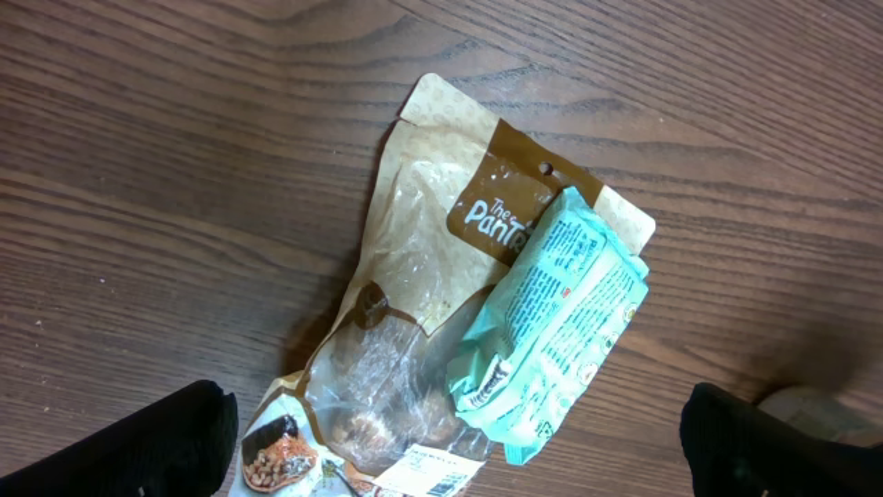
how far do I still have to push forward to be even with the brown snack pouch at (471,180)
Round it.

Around 14 cm to go.

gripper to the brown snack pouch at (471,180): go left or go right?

Right.

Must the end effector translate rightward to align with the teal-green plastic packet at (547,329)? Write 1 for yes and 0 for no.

1

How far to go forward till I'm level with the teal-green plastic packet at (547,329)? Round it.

Estimated 10 cm.

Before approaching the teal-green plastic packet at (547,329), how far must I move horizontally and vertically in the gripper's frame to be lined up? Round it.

The gripper should go 5 cm right and 6 cm down.

